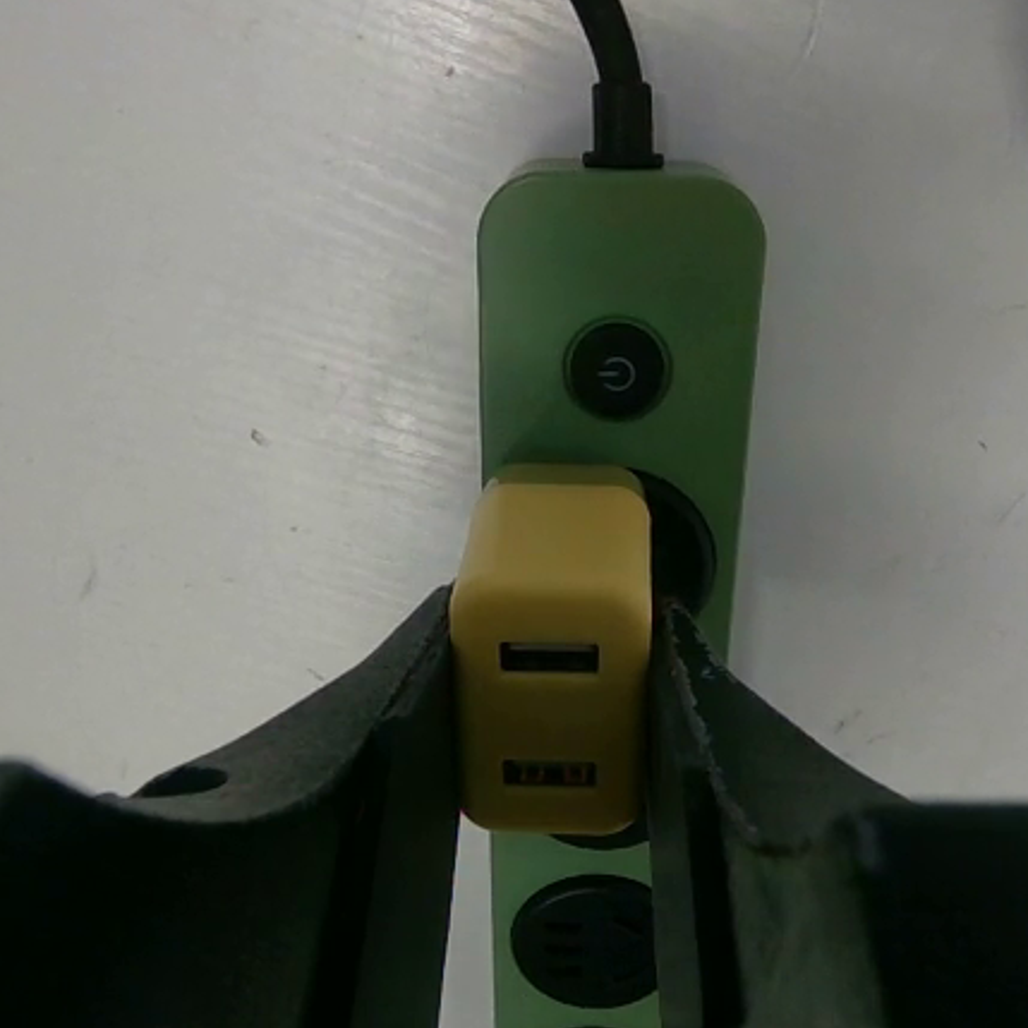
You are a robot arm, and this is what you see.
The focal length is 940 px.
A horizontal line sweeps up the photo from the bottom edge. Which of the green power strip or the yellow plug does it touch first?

The yellow plug.

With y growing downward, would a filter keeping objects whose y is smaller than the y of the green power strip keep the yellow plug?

No.

